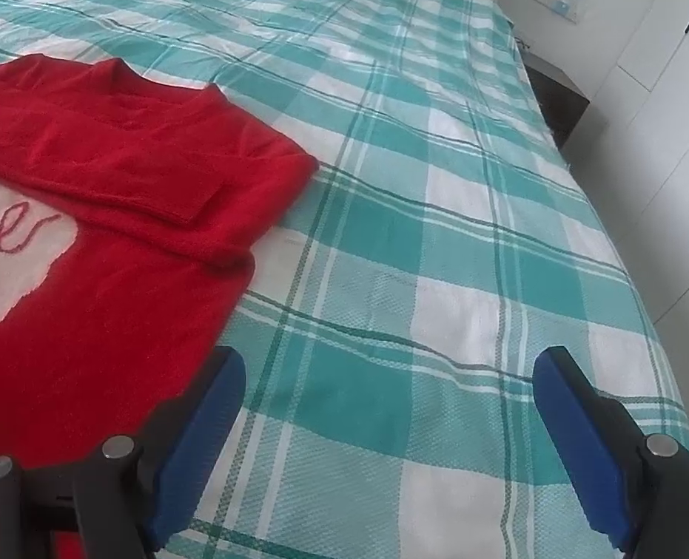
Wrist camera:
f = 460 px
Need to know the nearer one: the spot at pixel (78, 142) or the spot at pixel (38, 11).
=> spot at pixel (78, 142)
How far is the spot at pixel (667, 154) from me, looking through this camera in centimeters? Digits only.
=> 120.6
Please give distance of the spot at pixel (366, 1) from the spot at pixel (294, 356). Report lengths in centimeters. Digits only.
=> 113.6
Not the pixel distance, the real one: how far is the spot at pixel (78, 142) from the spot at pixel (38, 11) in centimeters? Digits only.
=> 39.1
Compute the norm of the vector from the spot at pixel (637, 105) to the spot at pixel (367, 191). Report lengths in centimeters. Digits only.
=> 160.0
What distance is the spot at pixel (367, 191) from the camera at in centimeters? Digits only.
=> 44.0
